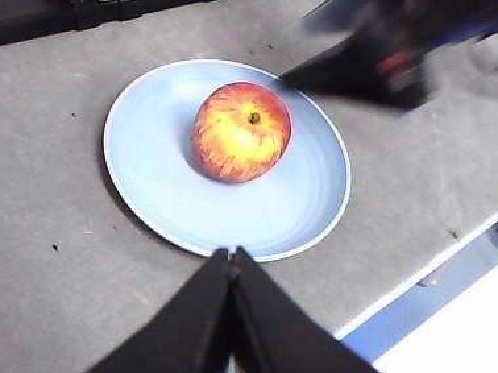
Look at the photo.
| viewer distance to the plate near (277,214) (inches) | 18.2 |
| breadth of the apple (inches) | 2.9 |
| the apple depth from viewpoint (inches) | 17.5 |
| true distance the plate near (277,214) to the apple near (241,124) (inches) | 3.0 |
